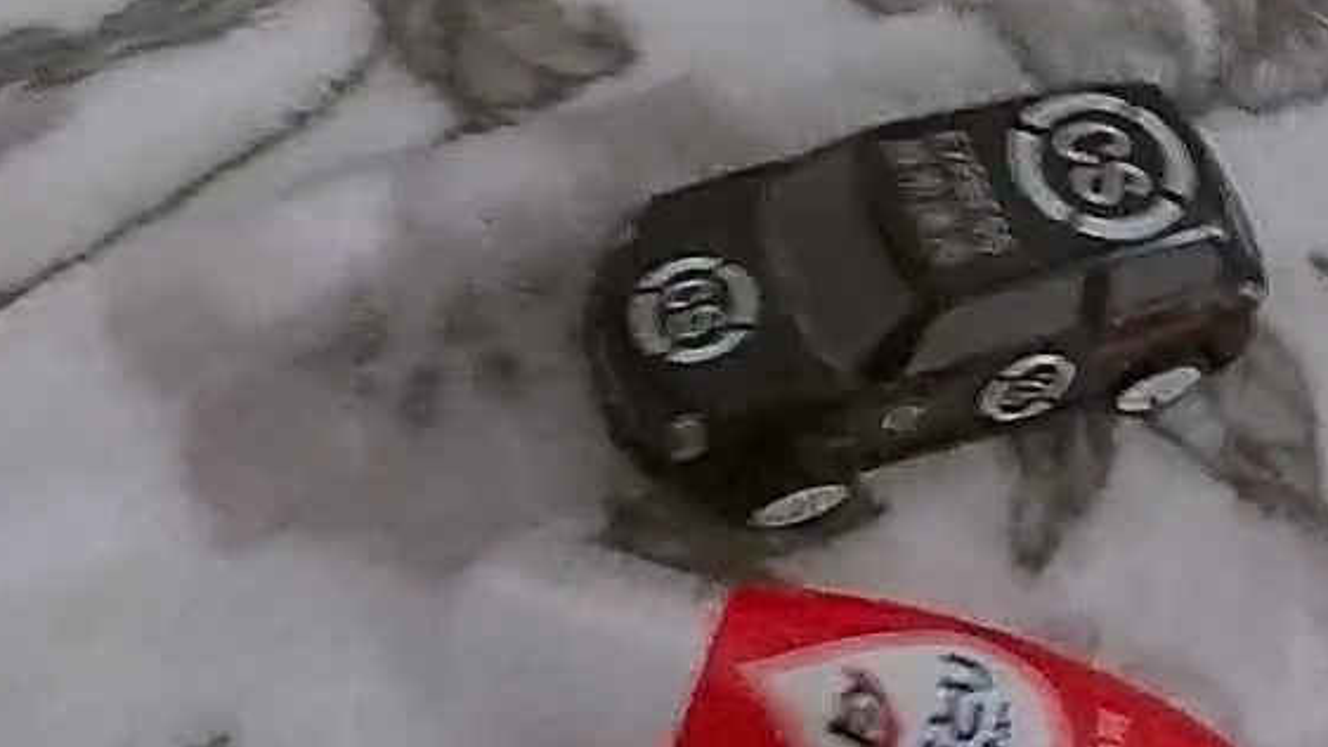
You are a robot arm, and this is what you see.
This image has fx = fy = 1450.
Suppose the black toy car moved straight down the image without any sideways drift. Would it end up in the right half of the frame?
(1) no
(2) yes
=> 2
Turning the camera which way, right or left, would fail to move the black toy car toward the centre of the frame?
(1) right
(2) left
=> 2
